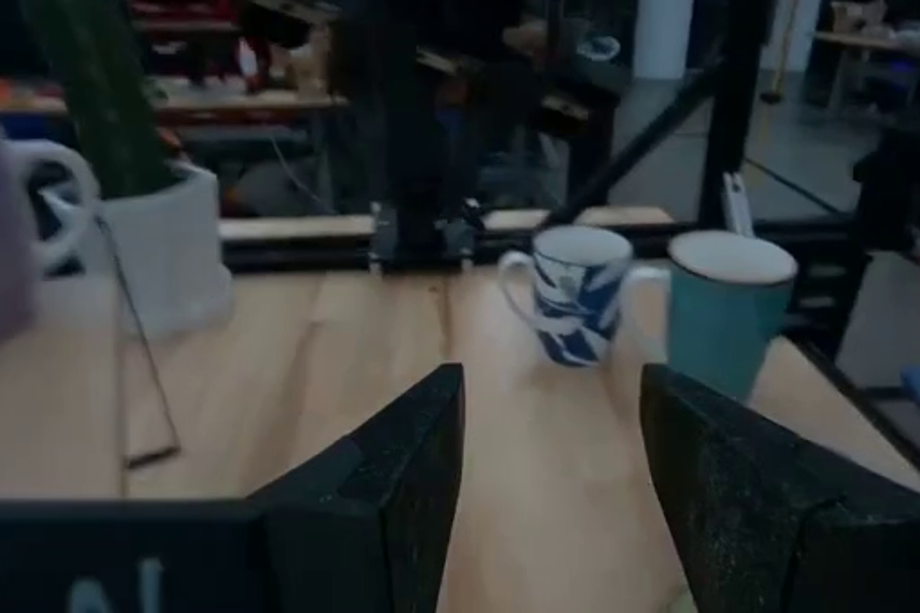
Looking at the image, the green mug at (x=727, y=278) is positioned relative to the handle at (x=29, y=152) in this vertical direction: down.
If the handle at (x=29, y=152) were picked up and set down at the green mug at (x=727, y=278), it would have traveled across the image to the right.
